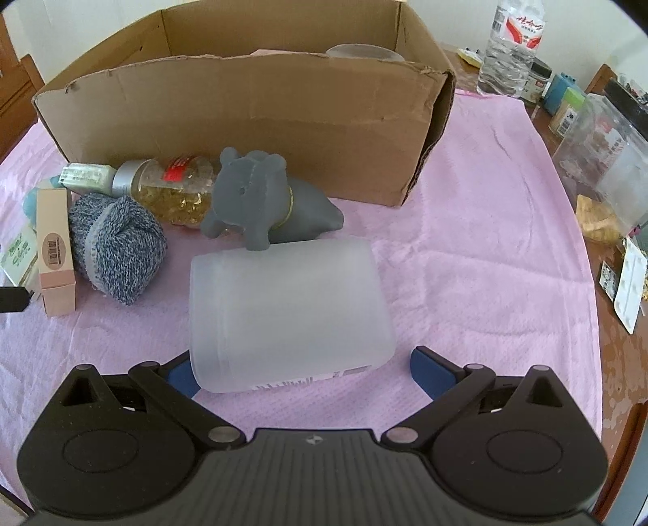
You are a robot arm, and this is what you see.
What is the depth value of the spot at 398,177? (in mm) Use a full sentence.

The range from the camera to the spot at 398,177 is 174 millimeters.

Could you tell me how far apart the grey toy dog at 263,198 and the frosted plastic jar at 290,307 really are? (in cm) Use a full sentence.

The grey toy dog at 263,198 and the frosted plastic jar at 290,307 sit about 4.7 centimeters from each other.

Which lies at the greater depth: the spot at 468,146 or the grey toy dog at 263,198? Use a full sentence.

Of the spot at 468,146 and the grey toy dog at 263,198, the one farther from the camera is the spot at 468,146.

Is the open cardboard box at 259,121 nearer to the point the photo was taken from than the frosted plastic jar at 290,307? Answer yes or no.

No

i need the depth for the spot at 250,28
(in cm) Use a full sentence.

In this image, the depth of the spot at 250,28 is roughly 25.4 centimeters.

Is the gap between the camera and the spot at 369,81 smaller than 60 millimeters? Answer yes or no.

No

